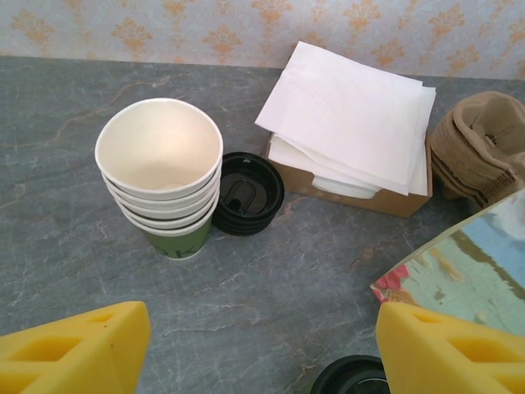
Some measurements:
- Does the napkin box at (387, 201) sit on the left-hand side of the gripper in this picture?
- No
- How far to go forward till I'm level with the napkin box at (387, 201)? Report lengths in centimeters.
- Approximately 29.5 centimeters
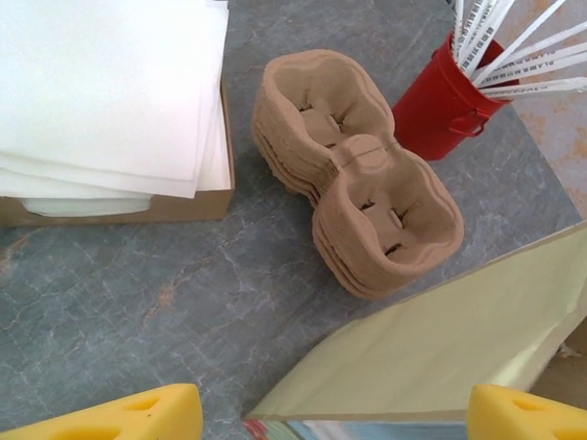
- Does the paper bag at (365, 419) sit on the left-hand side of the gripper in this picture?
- No
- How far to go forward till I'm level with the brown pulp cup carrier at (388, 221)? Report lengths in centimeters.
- Approximately 27.5 centimeters
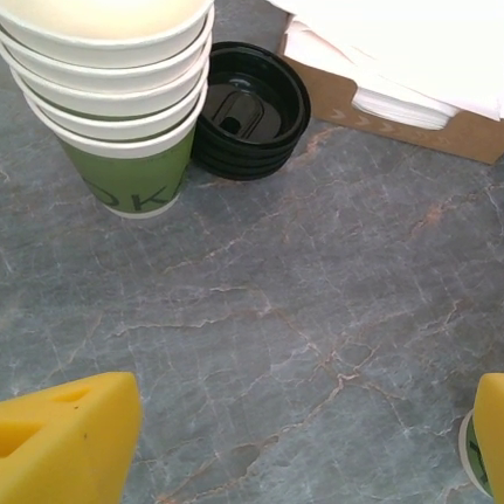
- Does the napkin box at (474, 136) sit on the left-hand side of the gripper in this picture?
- No
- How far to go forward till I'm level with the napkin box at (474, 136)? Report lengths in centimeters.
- Approximately 30.4 centimeters
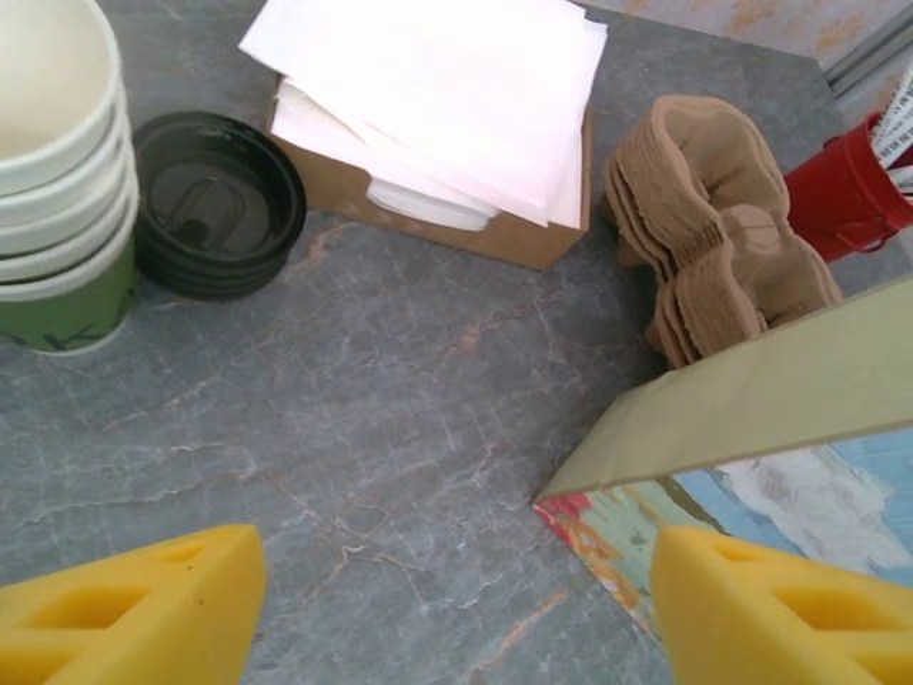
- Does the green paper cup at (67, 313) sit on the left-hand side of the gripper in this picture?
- Yes
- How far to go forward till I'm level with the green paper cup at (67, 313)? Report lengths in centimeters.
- Approximately 13.5 centimeters
